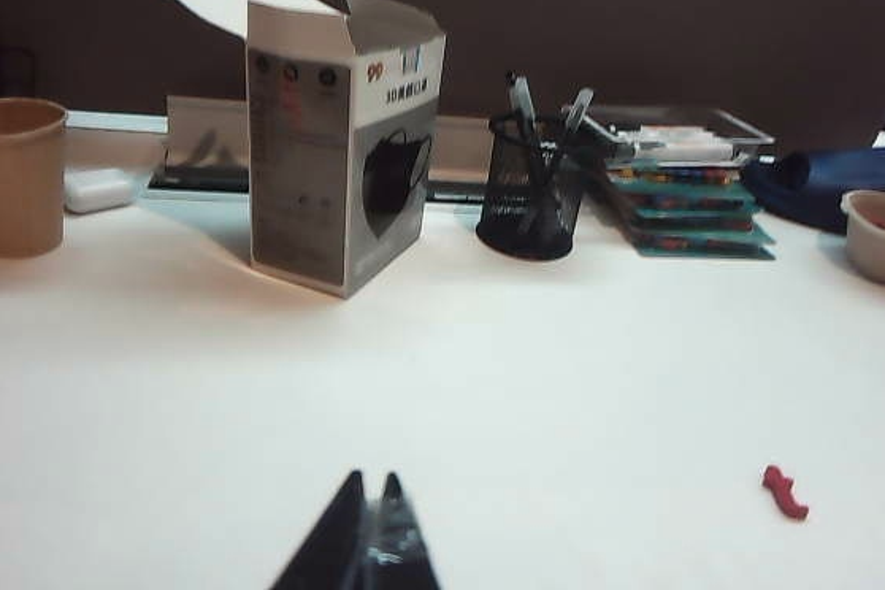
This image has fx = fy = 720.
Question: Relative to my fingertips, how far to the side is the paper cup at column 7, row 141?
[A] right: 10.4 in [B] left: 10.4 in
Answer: [B]

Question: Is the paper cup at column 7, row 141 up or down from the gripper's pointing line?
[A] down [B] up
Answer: [A]

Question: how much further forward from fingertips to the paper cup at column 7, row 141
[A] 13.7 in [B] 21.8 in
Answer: [A]

